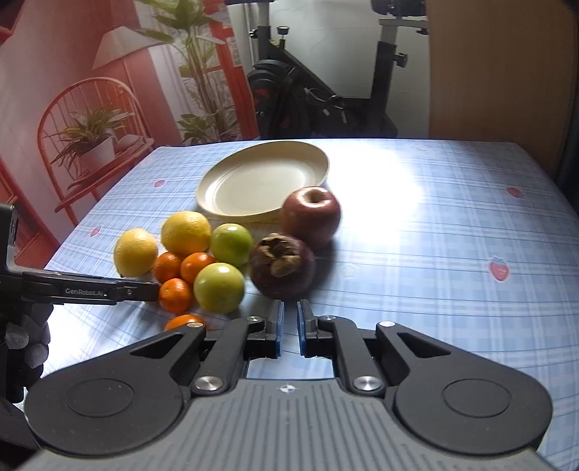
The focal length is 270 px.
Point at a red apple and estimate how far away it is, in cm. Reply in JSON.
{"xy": [310, 215], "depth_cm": 24.2}
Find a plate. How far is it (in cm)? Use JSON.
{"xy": [248, 187], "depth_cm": 38.0}
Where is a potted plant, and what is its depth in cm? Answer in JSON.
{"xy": [89, 141], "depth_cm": 68.5}
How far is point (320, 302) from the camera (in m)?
0.23
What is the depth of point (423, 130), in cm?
107.1
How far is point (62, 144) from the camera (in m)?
0.61
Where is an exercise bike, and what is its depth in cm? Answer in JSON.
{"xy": [294, 103], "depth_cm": 105.3}
